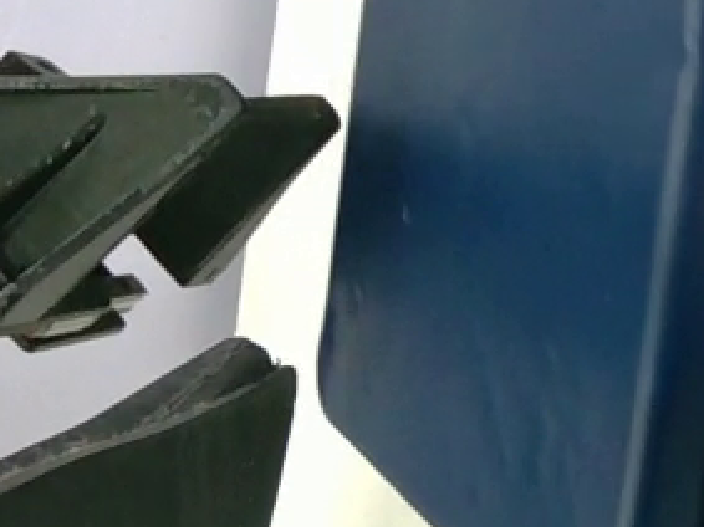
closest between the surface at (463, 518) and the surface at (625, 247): the surface at (625, 247)
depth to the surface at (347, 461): 0.52 metres
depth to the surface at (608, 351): 0.18 metres
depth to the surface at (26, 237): 0.29 metres
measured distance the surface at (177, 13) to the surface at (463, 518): 0.59 metres
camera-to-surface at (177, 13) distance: 0.75 metres
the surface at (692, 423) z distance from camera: 0.17 metres
